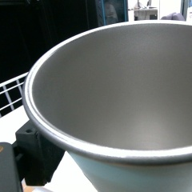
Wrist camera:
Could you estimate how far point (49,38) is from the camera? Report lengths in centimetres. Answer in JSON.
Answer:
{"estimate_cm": 143.5}
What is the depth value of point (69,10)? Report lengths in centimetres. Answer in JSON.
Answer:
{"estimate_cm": 133.5}
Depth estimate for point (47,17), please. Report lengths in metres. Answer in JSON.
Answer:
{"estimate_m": 1.376}
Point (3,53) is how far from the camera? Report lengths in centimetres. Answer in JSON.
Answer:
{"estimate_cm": 120.3}
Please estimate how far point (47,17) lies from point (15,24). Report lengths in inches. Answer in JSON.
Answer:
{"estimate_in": 9.5}
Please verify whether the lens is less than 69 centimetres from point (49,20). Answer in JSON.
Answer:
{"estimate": false}
